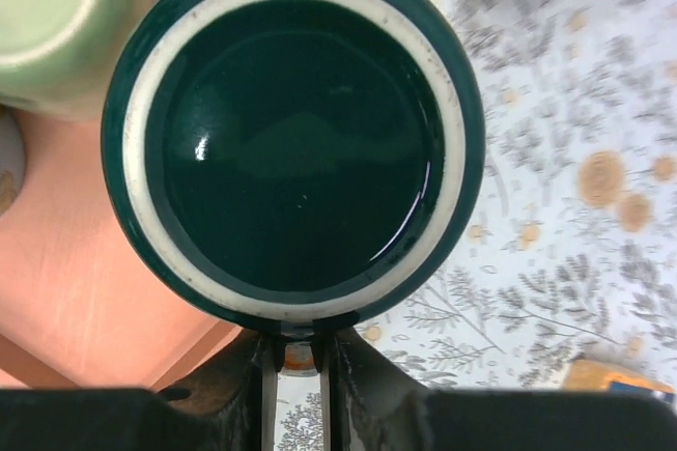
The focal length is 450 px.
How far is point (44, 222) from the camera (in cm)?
23.0
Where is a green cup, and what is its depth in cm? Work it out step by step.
Location: (292, 116)
Endpoints: (104, 167), (482, 167)
Span in the image = 482 - 104 = 378 px
Physical span ~ 7.8 cm
Distance from the camera = focal length * physical span / span in the image = 450 * 7.8 / 378 = 9.3 cm
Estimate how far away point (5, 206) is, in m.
0.219
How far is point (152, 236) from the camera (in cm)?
9.2
